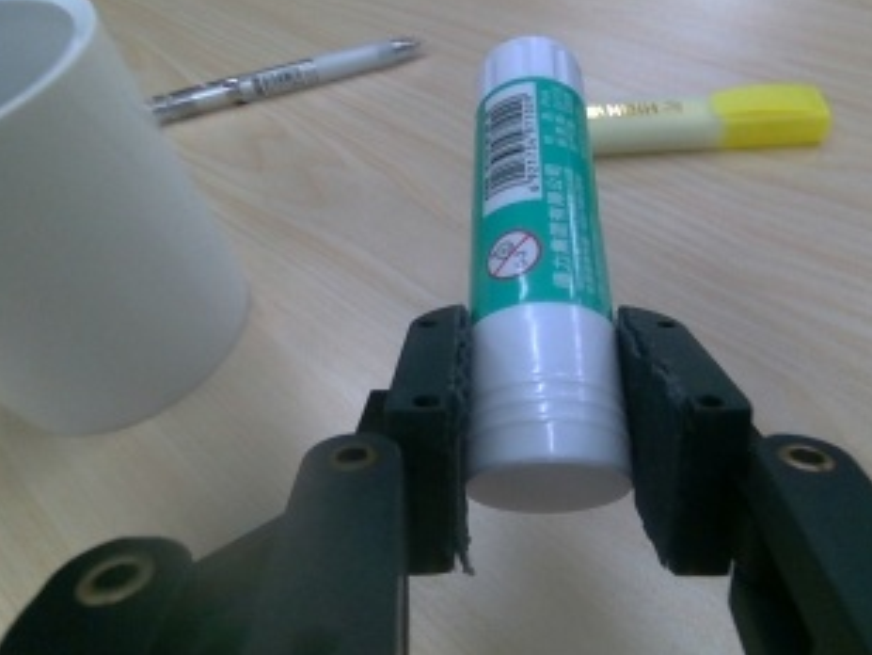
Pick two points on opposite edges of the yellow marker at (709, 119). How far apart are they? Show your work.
Real size: about 2.1 cm
Endpoints: (708, 94), (711, 148)
Apparent size = sqrt((711 - 708)^2 + (148 - 94)^2) = 54 px
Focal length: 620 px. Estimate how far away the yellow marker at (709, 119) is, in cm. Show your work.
Distance from the camera = focal length * real size / apparent size = 620 * 2.1 / 54 = 24.1 cm
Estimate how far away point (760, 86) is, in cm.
23.7
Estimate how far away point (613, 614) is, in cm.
14.1
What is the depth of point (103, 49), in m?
0.141
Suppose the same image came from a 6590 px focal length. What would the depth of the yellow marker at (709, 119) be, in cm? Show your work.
Distance from the camera = focal length * real size / apparent size = 6590 * 2.1 / 54 = 256.3 cm
